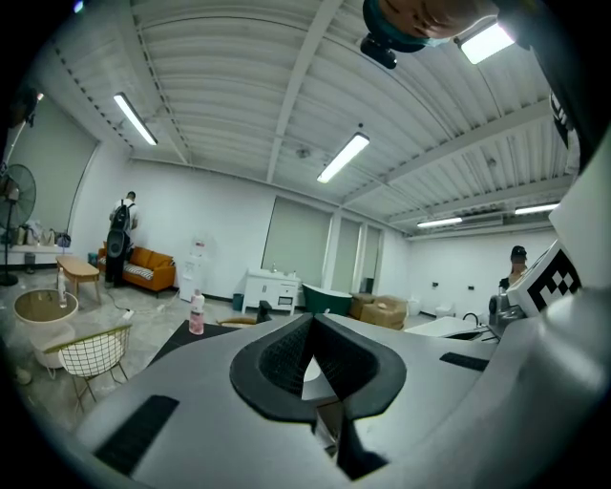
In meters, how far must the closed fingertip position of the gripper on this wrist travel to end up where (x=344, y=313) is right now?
3.202

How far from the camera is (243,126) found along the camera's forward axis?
1.619 metres

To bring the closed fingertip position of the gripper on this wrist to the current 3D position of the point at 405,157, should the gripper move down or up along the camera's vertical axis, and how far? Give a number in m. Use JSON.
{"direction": "up", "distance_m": 1.346}

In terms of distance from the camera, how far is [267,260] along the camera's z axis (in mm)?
3003

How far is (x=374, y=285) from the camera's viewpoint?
12.736 feet

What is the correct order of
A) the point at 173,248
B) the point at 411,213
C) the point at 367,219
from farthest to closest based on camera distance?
the point at 367,219
the point at 411,213
the point at 173,248

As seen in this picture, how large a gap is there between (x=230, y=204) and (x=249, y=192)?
49.4cm

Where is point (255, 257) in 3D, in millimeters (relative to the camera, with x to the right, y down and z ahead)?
(-1101, 292, 2908)

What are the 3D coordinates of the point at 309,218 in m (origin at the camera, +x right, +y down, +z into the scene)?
(0.045, -0.611, 3.430)

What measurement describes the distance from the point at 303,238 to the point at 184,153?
3.107 m

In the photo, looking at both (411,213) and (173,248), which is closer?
(173,248)

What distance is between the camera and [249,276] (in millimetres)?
2366

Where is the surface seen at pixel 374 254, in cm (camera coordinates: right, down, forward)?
(195.7, 32.4, 399.6)

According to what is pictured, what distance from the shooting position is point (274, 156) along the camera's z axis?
2.037 meters

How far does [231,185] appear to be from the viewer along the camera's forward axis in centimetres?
279.6

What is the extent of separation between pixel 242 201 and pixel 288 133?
172.9 cm

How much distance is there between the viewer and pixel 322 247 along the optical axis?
348.4 centimetres

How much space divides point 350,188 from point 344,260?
5.805 feet

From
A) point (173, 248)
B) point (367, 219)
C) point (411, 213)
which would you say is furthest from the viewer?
point (367, 219)

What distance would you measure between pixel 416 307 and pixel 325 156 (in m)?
4.482

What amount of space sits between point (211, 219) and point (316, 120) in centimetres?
259.6

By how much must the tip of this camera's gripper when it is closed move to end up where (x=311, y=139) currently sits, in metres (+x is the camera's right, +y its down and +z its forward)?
(0.046, -1.546, 1.701)

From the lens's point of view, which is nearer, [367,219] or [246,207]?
[246,207]

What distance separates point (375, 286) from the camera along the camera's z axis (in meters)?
3.846

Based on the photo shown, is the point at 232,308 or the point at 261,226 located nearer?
the point at 232,308

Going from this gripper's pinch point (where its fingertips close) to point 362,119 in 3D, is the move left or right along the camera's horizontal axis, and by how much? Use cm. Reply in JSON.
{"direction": "right", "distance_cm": 63.5}

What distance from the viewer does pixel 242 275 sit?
109.47 inches
